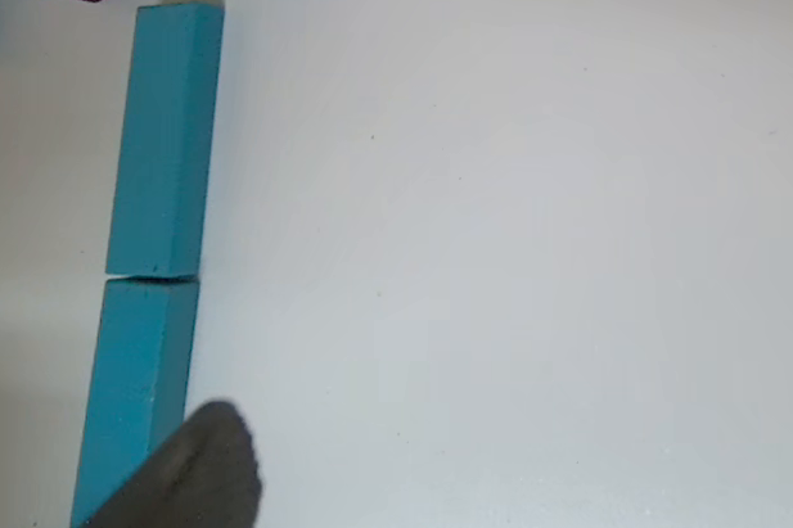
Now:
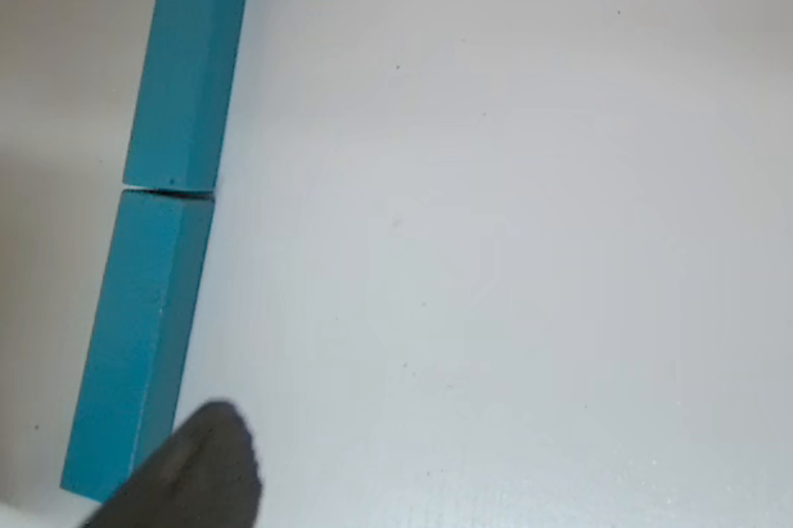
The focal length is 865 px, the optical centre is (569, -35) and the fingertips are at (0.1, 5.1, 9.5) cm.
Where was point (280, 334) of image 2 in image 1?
[273, 410]
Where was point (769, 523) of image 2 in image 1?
out of view
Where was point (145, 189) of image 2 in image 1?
[129, 277]
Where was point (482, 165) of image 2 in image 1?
[461, 226]
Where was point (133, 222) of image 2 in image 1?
[118, 312]
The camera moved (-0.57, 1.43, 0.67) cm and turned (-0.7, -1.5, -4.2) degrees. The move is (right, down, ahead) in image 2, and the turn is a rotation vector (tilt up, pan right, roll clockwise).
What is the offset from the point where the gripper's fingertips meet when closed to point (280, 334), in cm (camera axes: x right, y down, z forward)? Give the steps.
Match in image 1: (273, 410)
Lens distortion: small, but non-square pixels can throw off triangulation
Estimated depth ≈ 28.3 cm
Right of the camera ≈ -9.5 cm
Down from the camera ≈ 11.3 cm
Offset = (right, down, depth) - fingertips = (-9.5, 11.3, 28.3) - (0.1, 5.1, 9.5) = (-9.6, 6.2, 18.8) cm
Is that point where the fingertips would close? no
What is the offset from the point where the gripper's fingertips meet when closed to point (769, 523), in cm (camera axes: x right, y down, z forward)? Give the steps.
Match in image 1: out of view, so can't triangulate
Estimated depth ≈ 22.3 cm
Right of the camera ≈ 5.1 cm
Down from the camera ≈ 13.4 cm
Offset = (right, down, depth) - fingertips = (5.1, 13.4, 22.3) - (0.1, 5.1, 9.5) = (5.0, 8.3, 12.8) cm
Is that point where the fingertips would close? no
